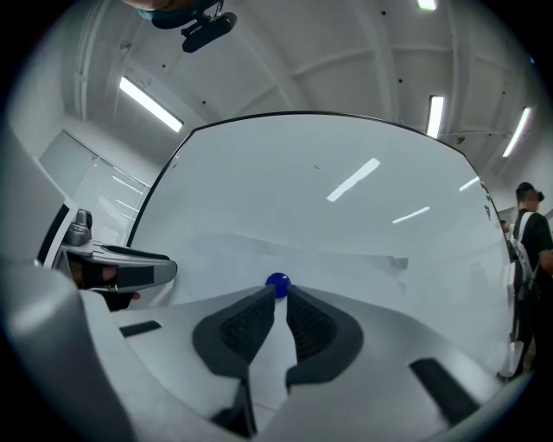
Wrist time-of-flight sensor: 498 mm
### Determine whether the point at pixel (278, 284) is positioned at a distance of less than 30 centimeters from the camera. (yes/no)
yes

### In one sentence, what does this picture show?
A wide-angle view from a gripper shows a small blue object at its fingertips in front of a big white board in a brightly lit room.

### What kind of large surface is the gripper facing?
A glossy whiteboard

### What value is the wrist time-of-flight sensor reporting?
The wrist time-of-flight sensor reports 498 mm.

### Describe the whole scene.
A gripper with dark, ridged fingers points at a large, glossy white board, with a small round blue object at its fingertips. Another grey device is visible on the left, and a person in dark clothes with a light-coloured bag stands on the right. Bright strip lights hang from the white ceiling and reflect in the board.

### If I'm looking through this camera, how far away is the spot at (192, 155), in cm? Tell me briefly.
Looks like 30.9 centimeters.

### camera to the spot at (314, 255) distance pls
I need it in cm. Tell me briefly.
Its depth is about 15.7 centimeters.

